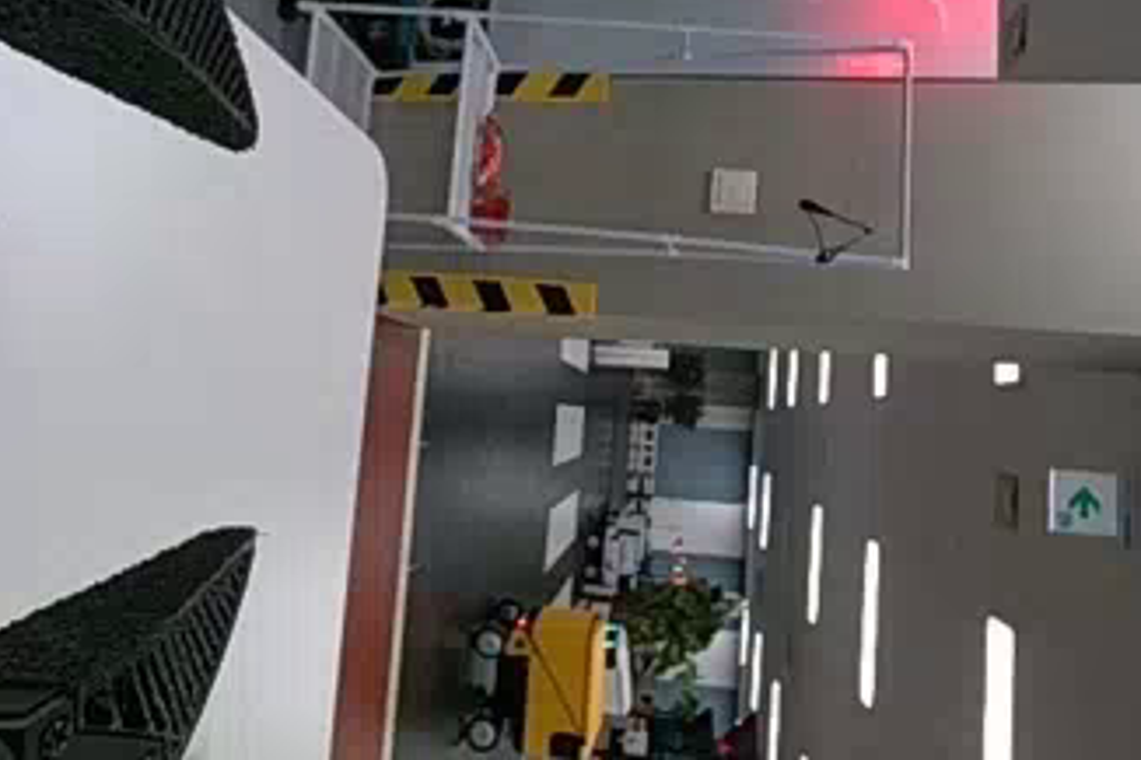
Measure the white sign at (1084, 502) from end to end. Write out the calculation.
Physical size ≈ 22.7 cm
Opposite edges: (1052, 501), (1118, 505)
Size in pixels = √((1118 - 1052)² + (505 - 501)²) = 66 px
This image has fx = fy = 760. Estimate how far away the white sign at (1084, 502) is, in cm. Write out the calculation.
Depth = focal length × physical size / size in pixels = 760 × 22.7 / 66 = 261.4 cm
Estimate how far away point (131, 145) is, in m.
0.330
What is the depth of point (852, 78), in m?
2.119
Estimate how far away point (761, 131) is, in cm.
213.6
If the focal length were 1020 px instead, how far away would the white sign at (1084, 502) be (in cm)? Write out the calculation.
Depth = focal length × physical size / size in pixels = 1020 × 22.7 / 66 = 350.8 cm
